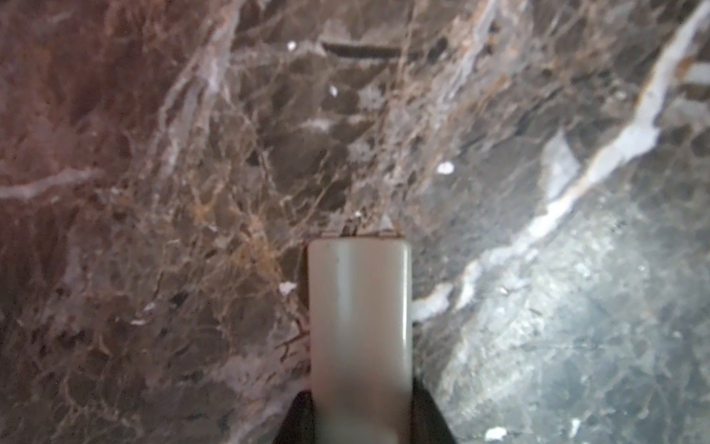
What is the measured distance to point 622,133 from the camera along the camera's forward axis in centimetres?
7.8

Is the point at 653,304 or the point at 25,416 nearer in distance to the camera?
the point at 653,304

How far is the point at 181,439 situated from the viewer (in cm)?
10.7

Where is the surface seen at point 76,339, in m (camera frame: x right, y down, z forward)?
(-0.073, 0.028, 0.101)

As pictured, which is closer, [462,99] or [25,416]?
[462,99]

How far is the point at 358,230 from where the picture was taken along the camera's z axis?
8.8 cm

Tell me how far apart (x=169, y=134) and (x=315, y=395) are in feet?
0.22

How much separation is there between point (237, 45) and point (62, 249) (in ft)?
0.21

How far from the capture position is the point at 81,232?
9.3 centimetres

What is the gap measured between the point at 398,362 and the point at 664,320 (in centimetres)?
6.4

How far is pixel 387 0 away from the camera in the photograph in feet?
0.25

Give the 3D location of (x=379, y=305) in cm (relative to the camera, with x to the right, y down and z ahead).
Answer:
(0.6, 1.8, 8.9)

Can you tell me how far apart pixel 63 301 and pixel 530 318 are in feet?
0.39

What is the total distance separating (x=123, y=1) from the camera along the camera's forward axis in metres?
0.08

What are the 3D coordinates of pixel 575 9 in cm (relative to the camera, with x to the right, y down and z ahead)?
(4.5, -4.1, 7.3)

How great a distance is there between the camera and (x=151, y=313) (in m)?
0.10

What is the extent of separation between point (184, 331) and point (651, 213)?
0.12 m

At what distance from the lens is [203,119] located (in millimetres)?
84

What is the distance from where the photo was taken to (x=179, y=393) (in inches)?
4.05

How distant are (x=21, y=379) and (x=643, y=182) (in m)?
0.16
